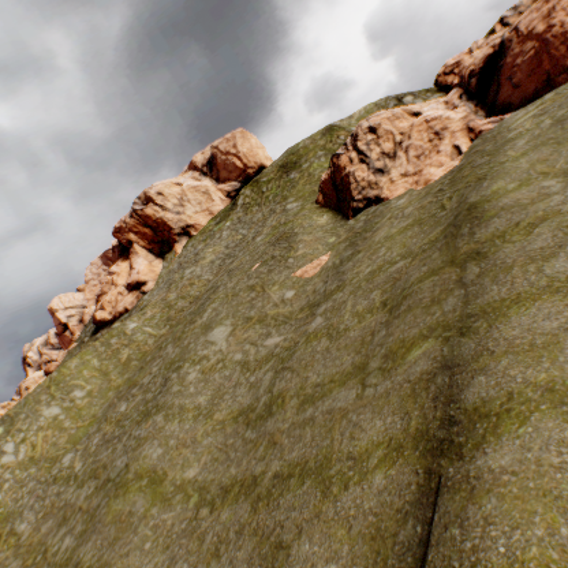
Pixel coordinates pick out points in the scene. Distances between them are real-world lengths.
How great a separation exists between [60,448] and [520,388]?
27716 millimetres

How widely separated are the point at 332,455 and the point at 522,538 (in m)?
5.99

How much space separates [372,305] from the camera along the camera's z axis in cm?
1675

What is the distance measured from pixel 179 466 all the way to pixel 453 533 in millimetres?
13303

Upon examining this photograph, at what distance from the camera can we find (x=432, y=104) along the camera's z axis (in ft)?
104

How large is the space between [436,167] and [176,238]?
44.1m

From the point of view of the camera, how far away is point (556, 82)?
21.7 m

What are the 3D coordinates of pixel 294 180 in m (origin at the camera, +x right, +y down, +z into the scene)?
(1.13, -11.97, 49.21)

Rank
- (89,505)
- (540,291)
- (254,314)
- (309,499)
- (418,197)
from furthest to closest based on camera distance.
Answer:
(254,314) > (418,197) > (89,505) > (309,499) > (540,291)

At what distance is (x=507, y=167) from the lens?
55.4 ft

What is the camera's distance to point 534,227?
12.0m

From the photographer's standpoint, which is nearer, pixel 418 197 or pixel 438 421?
pixel 438 421

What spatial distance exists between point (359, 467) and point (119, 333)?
31975 millimetres

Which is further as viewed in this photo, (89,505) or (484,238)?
(89,505)

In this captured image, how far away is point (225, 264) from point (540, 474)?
38.2 meters

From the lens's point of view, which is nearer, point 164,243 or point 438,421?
point 438,421

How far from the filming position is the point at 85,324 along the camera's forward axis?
67.8 m

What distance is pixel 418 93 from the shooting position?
163 ft

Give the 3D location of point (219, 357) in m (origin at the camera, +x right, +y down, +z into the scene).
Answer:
(-3.51, 3.82, 23.96)

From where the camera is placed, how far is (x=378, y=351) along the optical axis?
13520mm

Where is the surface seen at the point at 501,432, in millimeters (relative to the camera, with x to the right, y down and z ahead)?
(3633, 2437, 7546)

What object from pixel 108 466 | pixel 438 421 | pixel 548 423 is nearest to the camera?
pixel 548 423

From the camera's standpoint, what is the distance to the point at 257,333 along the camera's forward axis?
2407 cm
